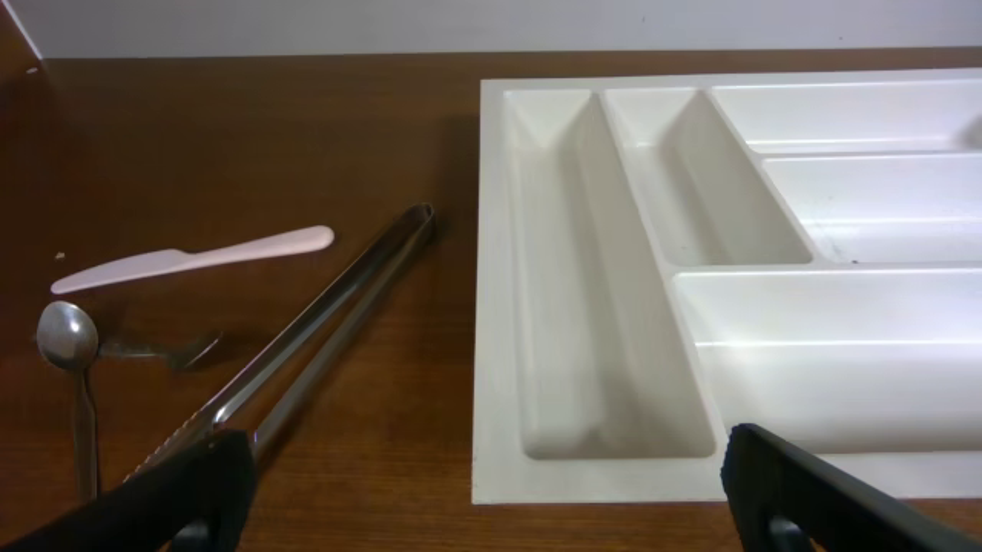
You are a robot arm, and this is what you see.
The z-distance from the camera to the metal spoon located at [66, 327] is 0.268 m.
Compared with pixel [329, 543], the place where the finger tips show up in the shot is higher.
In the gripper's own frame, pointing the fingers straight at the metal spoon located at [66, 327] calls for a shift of 0.231 m left and 0.070 m down.
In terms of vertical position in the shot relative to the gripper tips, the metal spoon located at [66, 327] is further up.
